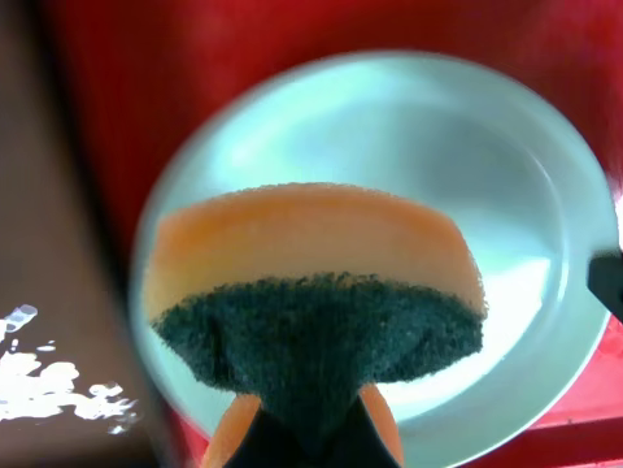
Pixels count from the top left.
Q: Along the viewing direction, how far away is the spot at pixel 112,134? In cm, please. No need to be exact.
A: 16 cm
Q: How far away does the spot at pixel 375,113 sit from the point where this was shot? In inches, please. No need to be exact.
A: 6 in
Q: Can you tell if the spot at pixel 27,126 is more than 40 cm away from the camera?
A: no
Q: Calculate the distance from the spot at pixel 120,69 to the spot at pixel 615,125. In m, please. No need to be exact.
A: 0.19 m
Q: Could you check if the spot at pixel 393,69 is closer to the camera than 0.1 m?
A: no
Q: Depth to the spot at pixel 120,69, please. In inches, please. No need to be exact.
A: 6 in
